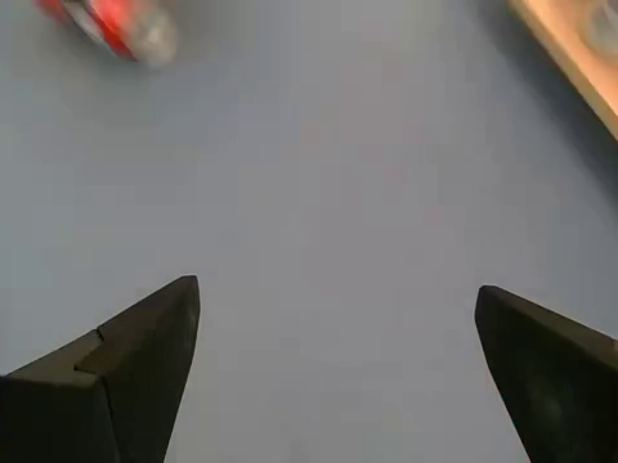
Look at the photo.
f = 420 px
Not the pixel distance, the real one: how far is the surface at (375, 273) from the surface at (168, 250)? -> roughly 15 centimetres
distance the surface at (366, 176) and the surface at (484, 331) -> roughly 23 centimetres
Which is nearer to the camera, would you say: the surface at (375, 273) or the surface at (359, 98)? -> the surface at (375, 273)
